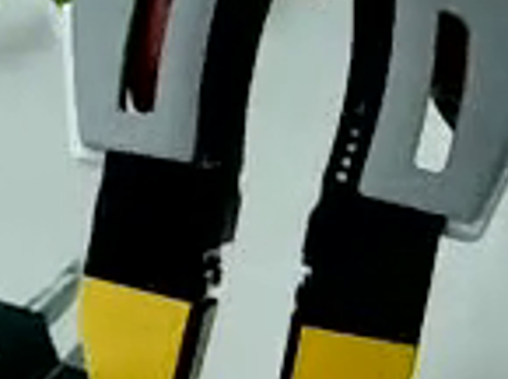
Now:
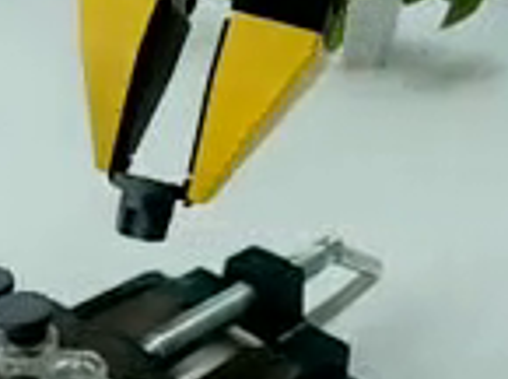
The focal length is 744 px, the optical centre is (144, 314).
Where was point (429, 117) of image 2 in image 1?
hidden
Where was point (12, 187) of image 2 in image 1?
out of view
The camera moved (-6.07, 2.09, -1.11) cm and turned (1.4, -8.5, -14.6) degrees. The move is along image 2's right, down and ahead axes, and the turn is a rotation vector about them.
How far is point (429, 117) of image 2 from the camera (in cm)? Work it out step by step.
Same point in image 1: hidden, so can't triangulate
Estimated depth ~ 65.0 cm
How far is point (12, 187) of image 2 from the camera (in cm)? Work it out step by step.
Same point in image 1: out of view, so can't triangulate
Estimated depth ~ 45.6 cm
